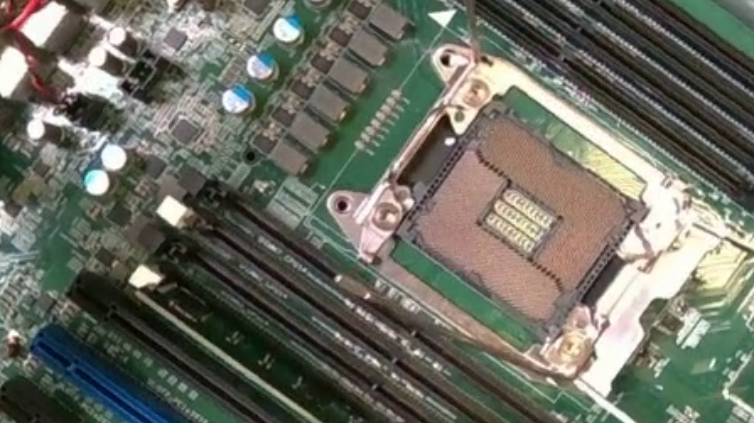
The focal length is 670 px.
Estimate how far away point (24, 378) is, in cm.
21.0
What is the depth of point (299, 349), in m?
0.21
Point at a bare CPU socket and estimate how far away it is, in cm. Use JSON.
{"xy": [527, 214], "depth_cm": 20.8}
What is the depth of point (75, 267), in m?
0.21
